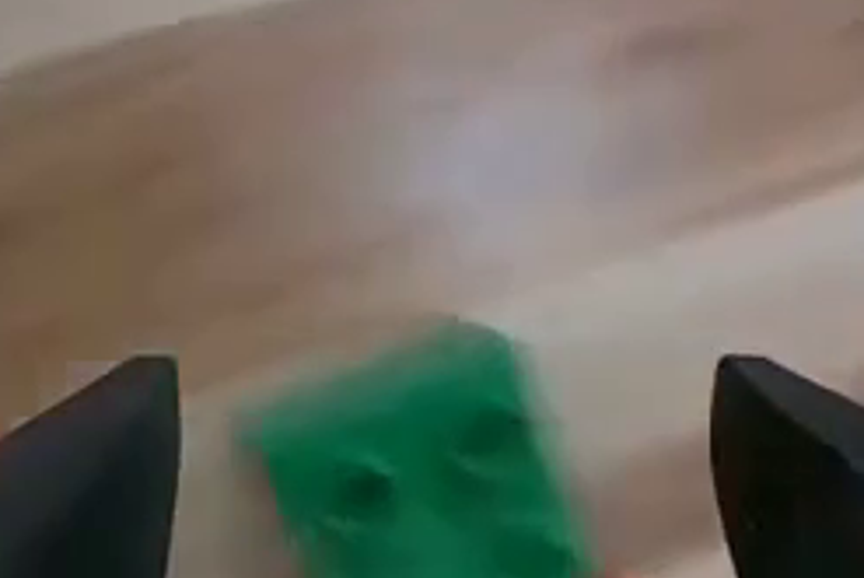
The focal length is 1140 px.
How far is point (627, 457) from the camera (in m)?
0.154
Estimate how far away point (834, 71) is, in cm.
15.8
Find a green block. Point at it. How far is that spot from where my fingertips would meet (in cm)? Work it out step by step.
Where the fingertips would meet: pixel (458, 414), depth ≈ 11.0 cm
Green block: pixel (411, 474), depth ≈ 12.2 cm
Forward = object depth - fingertip depth = 12.2 - 11.0 = 1.2 cm
Right of the fingertips ≈ -0.4 cm
Down from the fingertips ≈ 0.9 cm
Total distance = sqrt(forward^2 + right^2 + down^2) = sqrt(1.2^2 + (-0.4)^2 + 0.9^2) = 1.6 cm
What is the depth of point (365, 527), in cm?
12.1
